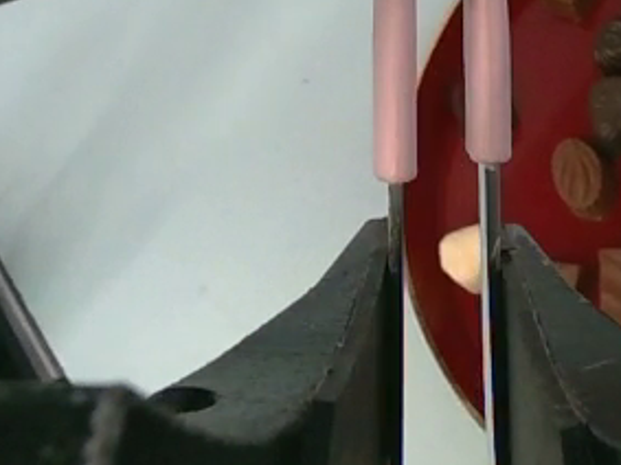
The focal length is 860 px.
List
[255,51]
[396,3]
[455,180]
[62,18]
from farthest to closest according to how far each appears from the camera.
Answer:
1. [62,18]
2. [255,51]
3. [455,180]
4. [396,3]

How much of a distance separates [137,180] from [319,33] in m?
0.141

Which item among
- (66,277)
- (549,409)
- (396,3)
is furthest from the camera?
(66,277)

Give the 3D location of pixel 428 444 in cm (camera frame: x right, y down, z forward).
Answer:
(5.3, 9.2, 38.4)

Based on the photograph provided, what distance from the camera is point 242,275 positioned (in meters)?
0.464

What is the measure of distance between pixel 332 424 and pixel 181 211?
43.5cm

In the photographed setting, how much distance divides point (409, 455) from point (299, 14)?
24.8 centimetres

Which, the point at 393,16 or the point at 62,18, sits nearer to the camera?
the point at 393,16

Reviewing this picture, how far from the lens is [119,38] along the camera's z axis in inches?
22.42

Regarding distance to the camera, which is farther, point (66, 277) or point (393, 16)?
point (66, 277)

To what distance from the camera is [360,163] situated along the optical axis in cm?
43.9

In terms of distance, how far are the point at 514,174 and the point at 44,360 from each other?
29.7 cm

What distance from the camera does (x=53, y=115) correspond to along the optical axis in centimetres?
58.6

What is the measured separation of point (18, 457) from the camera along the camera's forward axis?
3.6 cm

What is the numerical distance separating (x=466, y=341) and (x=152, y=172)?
9.12 inches

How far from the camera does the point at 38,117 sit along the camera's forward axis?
59.4 centimetres

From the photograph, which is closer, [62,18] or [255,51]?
[255,51]

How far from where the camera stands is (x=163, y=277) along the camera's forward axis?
495mm

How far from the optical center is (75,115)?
57.3 cm

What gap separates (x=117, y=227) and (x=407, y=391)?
0.216 m

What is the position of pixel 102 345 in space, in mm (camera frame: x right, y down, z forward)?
(-113, 61, 510)

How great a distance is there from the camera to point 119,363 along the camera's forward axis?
49.9cm

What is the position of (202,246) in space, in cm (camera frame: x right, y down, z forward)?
(-5.7, 0.7, 48.5)
